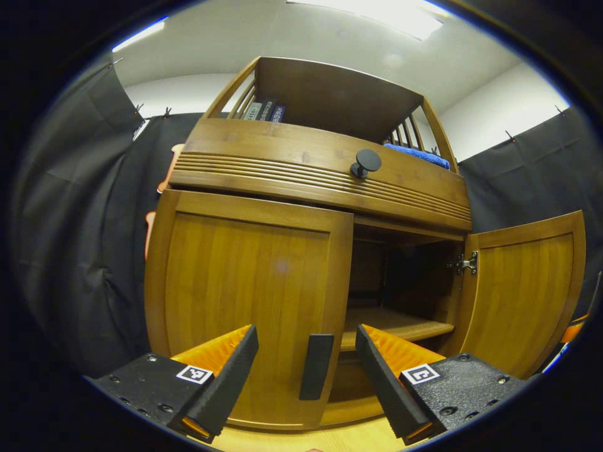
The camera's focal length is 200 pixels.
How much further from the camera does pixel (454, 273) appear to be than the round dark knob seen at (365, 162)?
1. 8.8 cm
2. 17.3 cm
1. 8.8 cm
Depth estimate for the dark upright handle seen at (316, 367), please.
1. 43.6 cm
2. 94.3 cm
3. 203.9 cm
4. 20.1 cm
4. 20.1 cm
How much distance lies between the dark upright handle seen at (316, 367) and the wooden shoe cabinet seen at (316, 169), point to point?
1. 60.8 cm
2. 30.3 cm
2. 30.3 cm
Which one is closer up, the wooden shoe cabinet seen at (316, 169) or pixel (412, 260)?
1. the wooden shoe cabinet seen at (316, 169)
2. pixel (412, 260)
1. the wooden shoe cabinet seen at (316, 169)
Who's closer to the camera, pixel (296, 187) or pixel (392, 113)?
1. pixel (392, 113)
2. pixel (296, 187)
2. pixel (296, 187)
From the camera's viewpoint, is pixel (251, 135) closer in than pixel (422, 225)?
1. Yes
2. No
1. Yes
